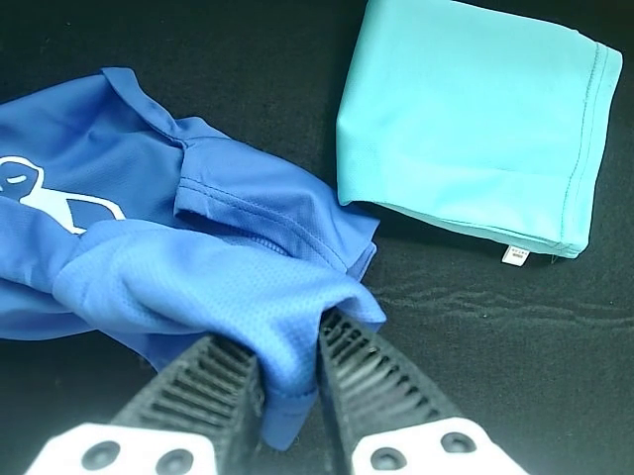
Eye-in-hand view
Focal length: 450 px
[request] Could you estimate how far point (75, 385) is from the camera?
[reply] 25.6 centimeters
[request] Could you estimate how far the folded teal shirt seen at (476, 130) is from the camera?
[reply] 28.2 centimeters
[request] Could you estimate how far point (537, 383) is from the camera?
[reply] 29.1 centimeters
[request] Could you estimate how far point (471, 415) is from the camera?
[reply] 28.3 centimeters
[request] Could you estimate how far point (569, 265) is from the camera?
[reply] 30.5 centimeters
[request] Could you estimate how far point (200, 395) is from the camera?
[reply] 9.0 centimeters
